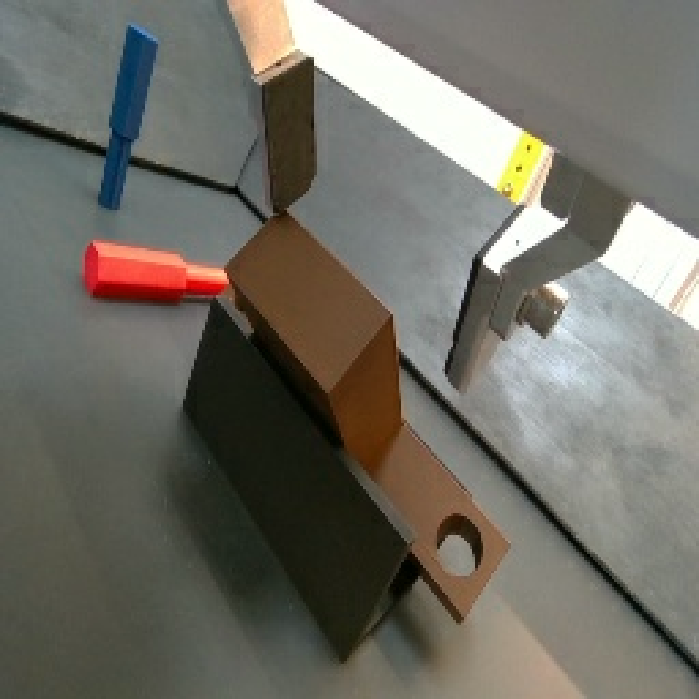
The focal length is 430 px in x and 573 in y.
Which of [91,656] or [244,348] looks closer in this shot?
[91,656]

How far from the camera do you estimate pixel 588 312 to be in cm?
39.8

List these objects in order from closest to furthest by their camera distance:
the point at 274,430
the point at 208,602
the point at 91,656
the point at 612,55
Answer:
the point at 612,55, the point at 91,656, the point at 208,602, the point at 274,430

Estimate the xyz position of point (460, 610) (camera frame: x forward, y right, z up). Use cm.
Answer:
(16.7, 4.7, -7.6)

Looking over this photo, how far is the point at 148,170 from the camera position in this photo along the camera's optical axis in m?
0.435

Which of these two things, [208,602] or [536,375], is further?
[536,375]

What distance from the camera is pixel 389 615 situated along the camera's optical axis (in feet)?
0.613

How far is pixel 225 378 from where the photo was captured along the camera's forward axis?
0.634 feet

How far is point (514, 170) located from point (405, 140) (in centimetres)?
13.5

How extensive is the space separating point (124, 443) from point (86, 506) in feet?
0.101

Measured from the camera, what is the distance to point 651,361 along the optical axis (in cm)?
37.0

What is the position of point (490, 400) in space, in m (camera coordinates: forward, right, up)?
(0.373, 0.130, -0.031)

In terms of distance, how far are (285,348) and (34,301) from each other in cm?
15.0

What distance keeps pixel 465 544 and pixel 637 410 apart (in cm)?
20.6

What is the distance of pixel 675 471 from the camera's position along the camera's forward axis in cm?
33.0

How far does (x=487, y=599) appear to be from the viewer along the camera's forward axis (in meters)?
0.227

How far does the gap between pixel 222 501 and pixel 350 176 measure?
0.391 meters

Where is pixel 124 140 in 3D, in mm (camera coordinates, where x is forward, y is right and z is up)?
(314, -161, 118)

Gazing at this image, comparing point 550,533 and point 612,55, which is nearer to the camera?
point 612,55

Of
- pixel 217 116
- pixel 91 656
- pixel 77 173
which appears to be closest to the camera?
pixel 91 656

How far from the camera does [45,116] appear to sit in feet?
1.167

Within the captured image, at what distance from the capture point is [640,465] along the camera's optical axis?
1.099ft
